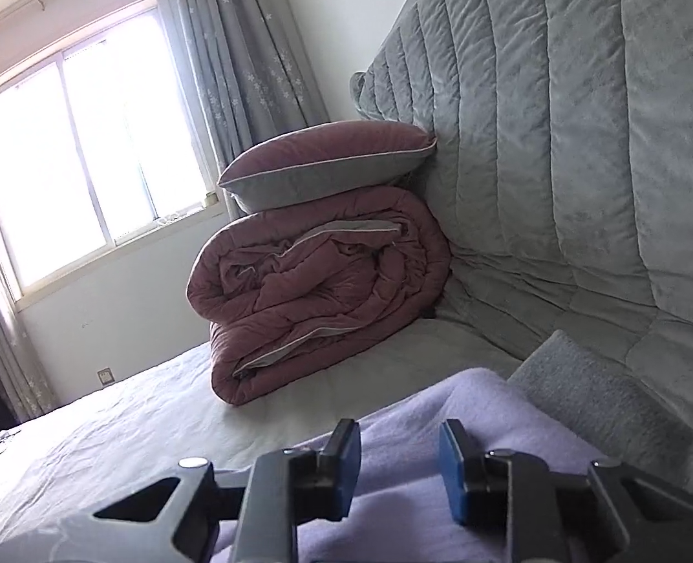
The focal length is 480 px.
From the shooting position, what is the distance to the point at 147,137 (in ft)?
8.117

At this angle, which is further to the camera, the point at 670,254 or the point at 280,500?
the point at 670,254

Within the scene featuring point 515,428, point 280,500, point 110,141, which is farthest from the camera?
point 110,141

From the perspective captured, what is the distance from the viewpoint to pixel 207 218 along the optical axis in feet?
7.996

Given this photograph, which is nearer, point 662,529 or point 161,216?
point 662,529

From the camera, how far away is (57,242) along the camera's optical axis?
8.000 feet

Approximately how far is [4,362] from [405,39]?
2569 mm

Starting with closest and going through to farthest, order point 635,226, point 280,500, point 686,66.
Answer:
1. point 280,500
2. point 686,66
3. point 635,226

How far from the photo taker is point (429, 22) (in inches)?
32.22

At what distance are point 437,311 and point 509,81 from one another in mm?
450

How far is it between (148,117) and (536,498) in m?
2.826

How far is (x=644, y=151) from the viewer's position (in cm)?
35.1

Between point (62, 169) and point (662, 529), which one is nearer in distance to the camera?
point (662, 529)

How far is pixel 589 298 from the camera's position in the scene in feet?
1.619

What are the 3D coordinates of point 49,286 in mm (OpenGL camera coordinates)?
(-1677, 2, -2341)

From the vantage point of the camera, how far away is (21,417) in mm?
2218

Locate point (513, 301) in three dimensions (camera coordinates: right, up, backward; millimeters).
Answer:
(233, -26, -646)

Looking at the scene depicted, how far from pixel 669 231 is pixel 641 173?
58mm

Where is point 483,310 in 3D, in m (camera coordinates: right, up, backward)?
(0.210, -0.044, -0.723)

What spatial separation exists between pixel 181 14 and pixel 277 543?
2.690 meters

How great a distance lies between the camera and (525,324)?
0.593m

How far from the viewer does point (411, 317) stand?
0.898 m

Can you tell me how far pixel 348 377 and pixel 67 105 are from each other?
2570 millimetres
